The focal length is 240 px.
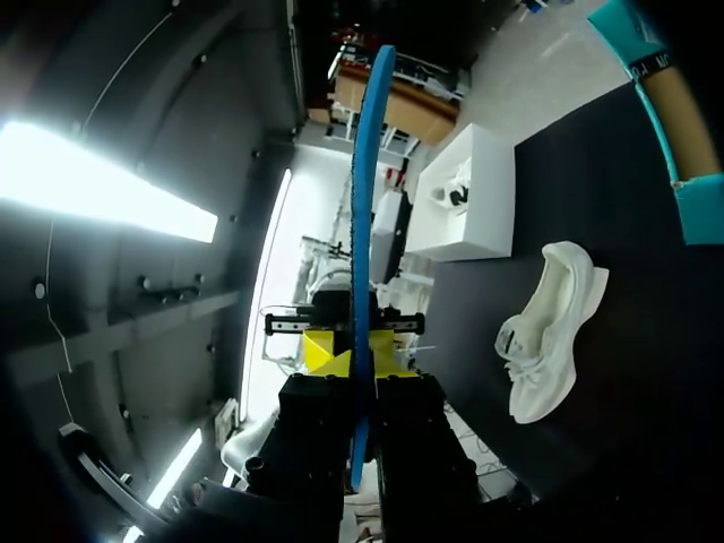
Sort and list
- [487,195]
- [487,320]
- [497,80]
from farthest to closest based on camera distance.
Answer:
[497,80] → [487,320] → [487,195]

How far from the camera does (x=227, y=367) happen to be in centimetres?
462.0

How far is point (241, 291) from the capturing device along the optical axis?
15.314ft

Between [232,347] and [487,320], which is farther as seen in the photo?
[232,347]

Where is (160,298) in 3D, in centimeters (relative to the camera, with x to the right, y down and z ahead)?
(-263.1, 40.4, 224.5)

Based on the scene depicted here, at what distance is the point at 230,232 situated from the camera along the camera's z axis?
4.347m

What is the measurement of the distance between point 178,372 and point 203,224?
290.8 cm

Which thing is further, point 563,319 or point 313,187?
point 313,187

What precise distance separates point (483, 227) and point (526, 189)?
0.518 ft

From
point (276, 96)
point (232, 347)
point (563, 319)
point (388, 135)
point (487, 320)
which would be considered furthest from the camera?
point (232, 347)

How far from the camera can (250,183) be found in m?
4.552

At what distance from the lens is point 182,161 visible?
7.319ft

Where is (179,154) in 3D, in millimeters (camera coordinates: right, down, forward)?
(-2325, -1417, 2100)

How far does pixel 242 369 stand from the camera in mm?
4637

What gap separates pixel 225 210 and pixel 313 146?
2301 mm

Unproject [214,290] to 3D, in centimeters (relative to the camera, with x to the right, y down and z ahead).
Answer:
(-285.5, 44.6, 393.3)

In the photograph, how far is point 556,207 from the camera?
13.51 inches

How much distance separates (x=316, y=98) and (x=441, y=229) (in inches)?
186.18

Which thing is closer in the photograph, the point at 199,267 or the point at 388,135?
the point at 199,267

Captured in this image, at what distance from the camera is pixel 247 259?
4.651m

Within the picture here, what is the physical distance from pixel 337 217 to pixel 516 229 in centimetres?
384.1

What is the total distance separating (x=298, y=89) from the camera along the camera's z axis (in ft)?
11.716

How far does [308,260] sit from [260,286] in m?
3.473
